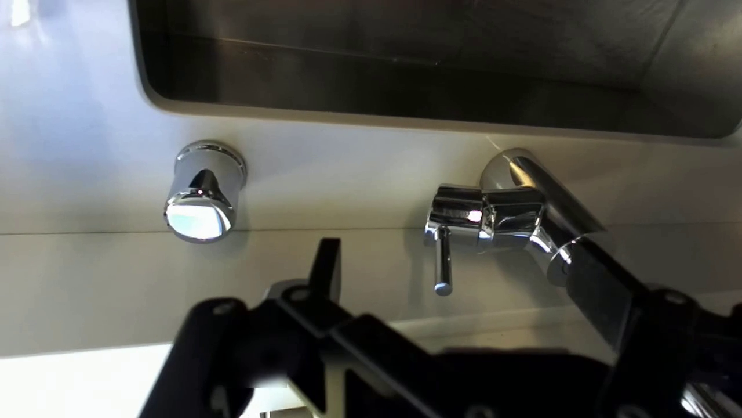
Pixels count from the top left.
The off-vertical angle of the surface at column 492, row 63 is 86°.
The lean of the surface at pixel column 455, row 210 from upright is 38°.
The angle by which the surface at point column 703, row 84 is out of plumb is 12°.
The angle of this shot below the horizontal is 50°.
